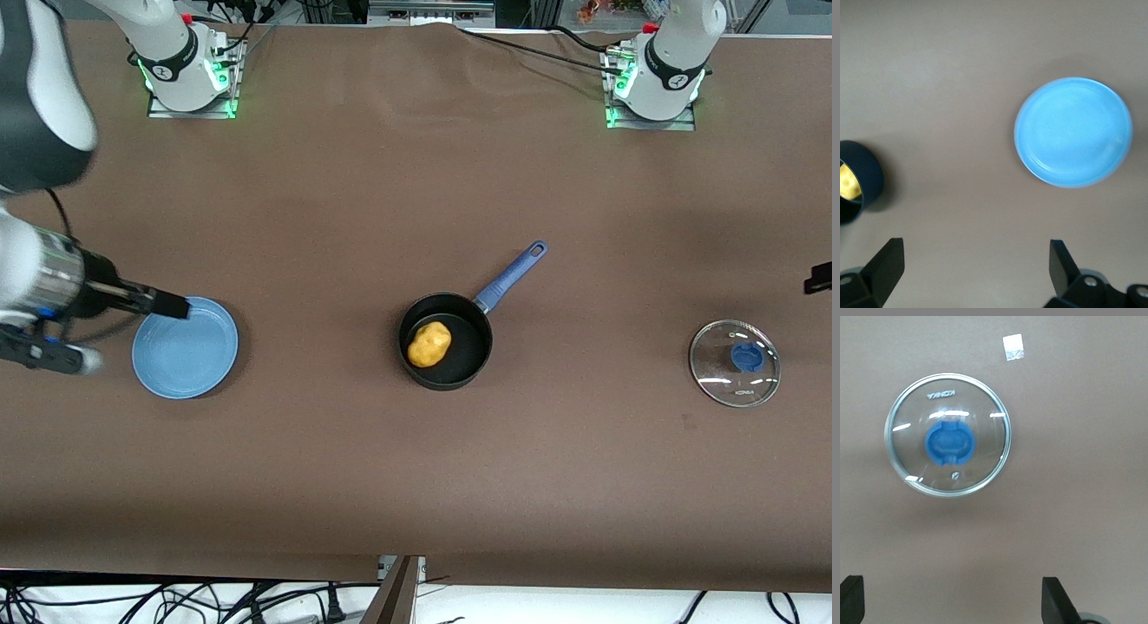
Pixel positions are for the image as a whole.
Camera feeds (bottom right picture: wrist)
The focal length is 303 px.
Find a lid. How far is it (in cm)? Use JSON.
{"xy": [950, 443], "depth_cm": 40.0}
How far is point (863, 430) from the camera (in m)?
0.41
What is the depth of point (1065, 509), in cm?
46.7
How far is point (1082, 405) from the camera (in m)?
0.43
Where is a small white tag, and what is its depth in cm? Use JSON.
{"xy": [1013, 348], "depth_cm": 39.8}
